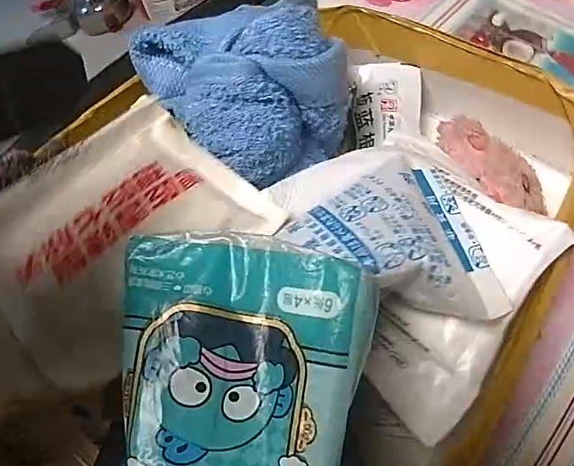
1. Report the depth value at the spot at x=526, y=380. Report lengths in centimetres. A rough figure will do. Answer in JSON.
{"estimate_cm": 15}
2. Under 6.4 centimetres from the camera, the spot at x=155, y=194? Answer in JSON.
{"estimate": false}
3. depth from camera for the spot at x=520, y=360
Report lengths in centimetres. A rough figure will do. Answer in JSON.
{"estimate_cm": 12}
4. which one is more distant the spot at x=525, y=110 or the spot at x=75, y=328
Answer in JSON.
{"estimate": "spot at x=525, y=110"}
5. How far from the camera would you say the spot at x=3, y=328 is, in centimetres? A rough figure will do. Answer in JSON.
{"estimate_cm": 11}
